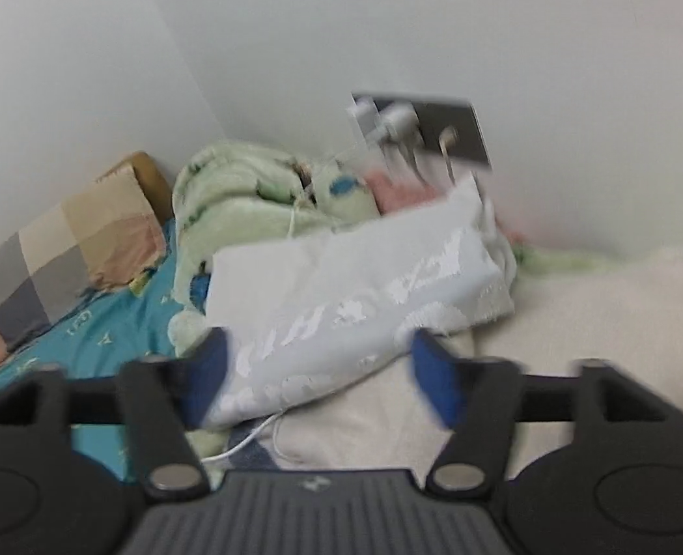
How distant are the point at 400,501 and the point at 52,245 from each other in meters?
1.410

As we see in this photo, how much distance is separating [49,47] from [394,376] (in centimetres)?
149.7

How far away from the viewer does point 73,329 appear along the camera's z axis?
105.1cm

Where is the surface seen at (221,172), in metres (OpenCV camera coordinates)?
(-0.192, -0.166, 0.744)

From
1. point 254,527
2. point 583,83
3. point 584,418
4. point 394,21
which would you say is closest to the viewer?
point 254,527

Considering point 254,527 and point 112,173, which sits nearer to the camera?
point 254,527

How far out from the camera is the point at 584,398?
0.077 metres

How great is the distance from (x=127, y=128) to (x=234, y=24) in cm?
67.6

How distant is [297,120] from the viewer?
987mm

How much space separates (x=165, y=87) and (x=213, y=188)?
0.952 meters

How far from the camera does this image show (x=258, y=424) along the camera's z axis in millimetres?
396

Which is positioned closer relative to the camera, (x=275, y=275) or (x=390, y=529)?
(x=390, y=529)

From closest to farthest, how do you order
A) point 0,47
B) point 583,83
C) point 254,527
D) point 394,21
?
point 254,527
point 583,83
point 394,21
point 0,47

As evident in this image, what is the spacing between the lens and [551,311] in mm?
299

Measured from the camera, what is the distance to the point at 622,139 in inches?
14.91

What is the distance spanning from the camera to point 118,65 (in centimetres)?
131.9

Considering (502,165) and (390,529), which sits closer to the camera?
(390,529)

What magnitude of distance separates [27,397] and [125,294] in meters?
1.108

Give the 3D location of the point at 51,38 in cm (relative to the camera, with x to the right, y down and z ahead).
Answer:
(-90.6, -72.4, 117.8)

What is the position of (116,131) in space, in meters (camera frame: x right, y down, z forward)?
(-0.725, -0.457, 1.388)

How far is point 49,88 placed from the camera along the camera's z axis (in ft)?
4.042

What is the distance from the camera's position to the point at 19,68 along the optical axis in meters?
1.160

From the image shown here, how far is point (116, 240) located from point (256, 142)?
1.589ft
